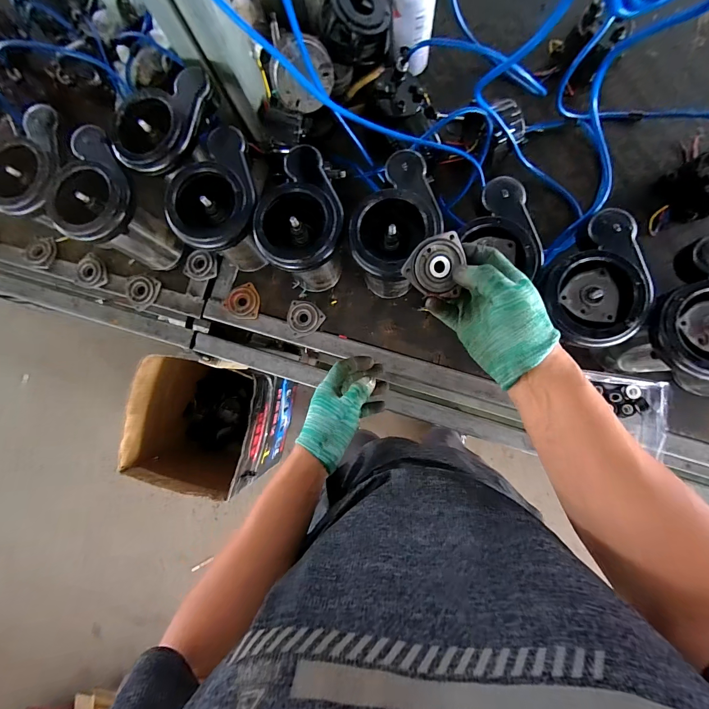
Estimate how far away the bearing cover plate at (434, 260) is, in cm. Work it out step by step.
Edge pixels: (449, 231), (449, 298)
Physical span ≈ 7.1 cm
Span in the image = 298 - 231 = 67 px
Focal length ≈ 340 px
Depth = focal length × physical span / span in the image = 340 × 7.1 / 67 = 36.0 cm
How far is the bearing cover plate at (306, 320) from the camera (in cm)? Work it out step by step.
Edge pixels: (286, 318), (325, 318)
Physical span ≈ 7.2 cm
Span in the image = 325 - 286 = 39 px
Depth = focal length × physical span / span in the image = 340 × 7.2 / 39 = 62.8 cm
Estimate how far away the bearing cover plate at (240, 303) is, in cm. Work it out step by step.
Edge pixels: (223, 301), (260, 301)
Physical span ≈ 7.0 cm
Span in the image = 260 - 223 = 37 px
Depth = focal length × physical span / span in the image = 340 × 7.0 / 37 = 64.3 cm
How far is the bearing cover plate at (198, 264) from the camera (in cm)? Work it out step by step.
Edge pixels: (183, 266), (218, 266)
Physical span ≈ 6.6 cm
Span in the image = 218 - 183 = 35 px
Depth = focal length × physical span / span in the image = 340 × 6.6 / 35 = 64.1 cm
